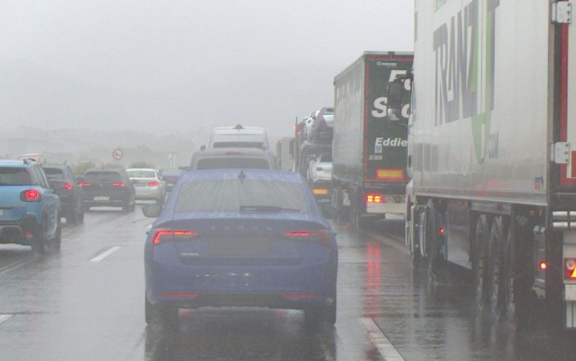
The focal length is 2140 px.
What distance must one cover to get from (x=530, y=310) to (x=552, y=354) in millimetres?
381

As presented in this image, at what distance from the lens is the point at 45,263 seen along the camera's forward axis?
34388 millimetres

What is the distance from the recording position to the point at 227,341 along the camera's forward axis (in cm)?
1841

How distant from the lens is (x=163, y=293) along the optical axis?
61.0 feet

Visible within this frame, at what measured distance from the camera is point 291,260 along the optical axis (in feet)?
60.9

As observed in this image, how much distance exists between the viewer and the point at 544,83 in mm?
15972

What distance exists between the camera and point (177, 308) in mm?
18485

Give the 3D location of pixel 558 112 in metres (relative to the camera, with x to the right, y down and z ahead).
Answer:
(2.02, -0.50, 15.95)

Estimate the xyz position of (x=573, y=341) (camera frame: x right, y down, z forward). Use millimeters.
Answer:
(2121, 1190, 15908)

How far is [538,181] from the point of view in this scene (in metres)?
16.0

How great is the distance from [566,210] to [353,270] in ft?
10.5

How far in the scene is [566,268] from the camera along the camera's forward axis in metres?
16.0

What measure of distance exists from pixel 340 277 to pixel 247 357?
107 cm

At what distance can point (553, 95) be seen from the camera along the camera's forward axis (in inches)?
629

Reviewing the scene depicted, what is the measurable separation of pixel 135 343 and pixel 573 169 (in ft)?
14.8

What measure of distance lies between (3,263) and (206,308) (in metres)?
16.2

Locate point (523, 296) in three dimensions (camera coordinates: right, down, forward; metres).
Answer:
(1.77, 0.86, 16.05)
